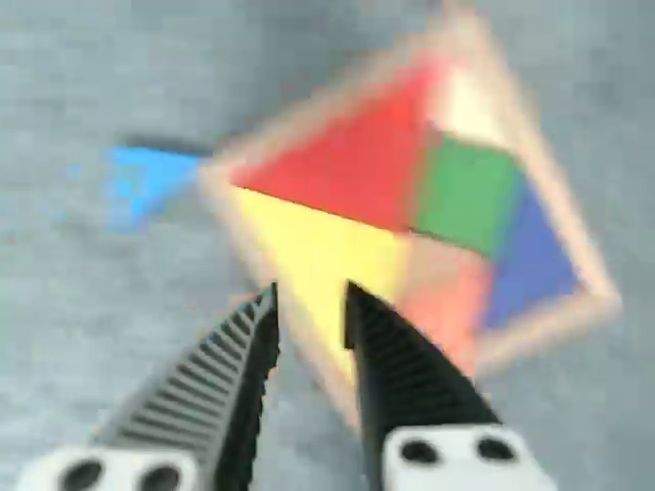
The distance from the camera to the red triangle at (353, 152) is 0.17 metres.
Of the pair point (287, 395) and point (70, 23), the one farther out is point (287, 395).
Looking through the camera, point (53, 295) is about 0.20 metres away.
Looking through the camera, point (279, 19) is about 0.17 metres away.
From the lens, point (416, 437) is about 0.07 metres away.
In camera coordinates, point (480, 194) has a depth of 0.17 metres.
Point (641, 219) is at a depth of 0.18 metres.
